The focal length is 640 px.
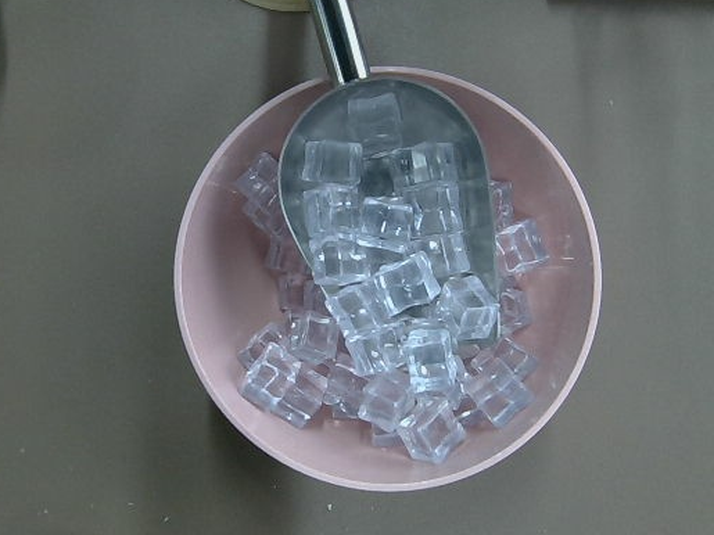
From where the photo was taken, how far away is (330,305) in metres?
0.312

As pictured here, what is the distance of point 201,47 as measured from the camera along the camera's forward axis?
0.412 metres

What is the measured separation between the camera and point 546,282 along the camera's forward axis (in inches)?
13.62

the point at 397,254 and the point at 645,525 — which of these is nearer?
the point at 397,254

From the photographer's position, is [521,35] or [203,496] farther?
[521,35]

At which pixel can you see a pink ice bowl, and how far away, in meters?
[387,277], 0.306 meters

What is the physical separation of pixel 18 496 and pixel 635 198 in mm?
419

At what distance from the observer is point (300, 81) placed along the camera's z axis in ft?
1.346

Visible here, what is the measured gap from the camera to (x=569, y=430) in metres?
0.387

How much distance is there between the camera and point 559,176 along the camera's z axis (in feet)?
1.026

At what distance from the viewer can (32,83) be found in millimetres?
408

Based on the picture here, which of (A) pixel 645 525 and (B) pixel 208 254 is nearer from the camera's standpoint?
(B) pixel 208 254

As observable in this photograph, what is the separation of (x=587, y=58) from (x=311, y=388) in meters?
0.271

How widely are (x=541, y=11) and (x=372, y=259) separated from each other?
22.0cm

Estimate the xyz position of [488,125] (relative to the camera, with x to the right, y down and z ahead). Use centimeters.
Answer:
(6.6, -7.1, 32.7)

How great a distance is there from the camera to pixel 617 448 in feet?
1.266

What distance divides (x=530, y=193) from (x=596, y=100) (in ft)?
0.377

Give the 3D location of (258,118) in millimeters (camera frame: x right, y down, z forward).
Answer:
(-47, -71, 307)
